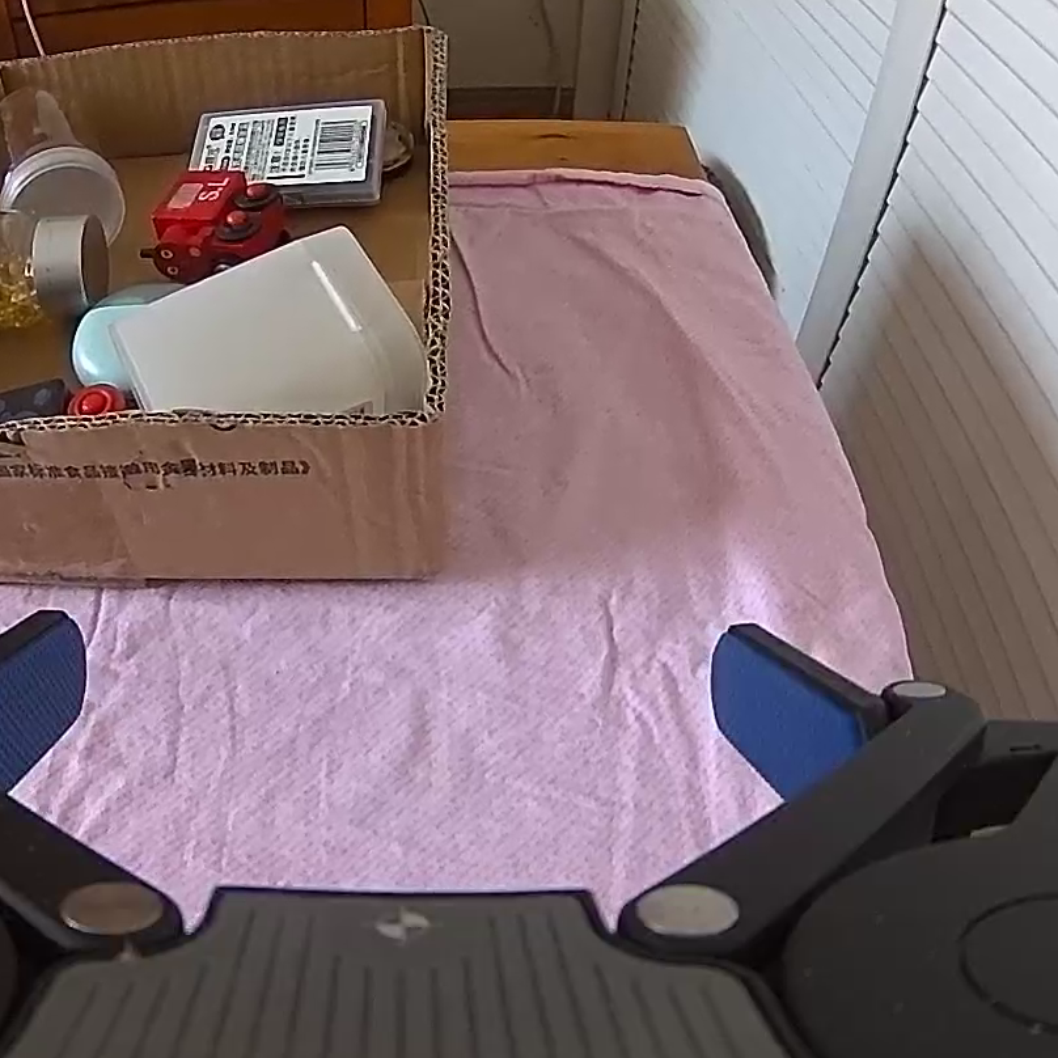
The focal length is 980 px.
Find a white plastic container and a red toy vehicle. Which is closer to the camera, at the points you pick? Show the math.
White plastic container: at (300, 326), depth ≈ 28.7 cm
Red toy vehicle: at (212, 220), depth ≈ 36.9 cm
Compare the depths: 28.7 < 36.9
Answer: white plastic container
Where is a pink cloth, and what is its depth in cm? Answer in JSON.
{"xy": [648, 474], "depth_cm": 33.1}
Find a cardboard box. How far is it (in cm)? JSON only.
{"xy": [132, 492], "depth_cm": 26.6}
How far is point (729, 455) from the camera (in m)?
0.331
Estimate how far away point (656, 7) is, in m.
1.181
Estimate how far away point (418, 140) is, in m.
0.452
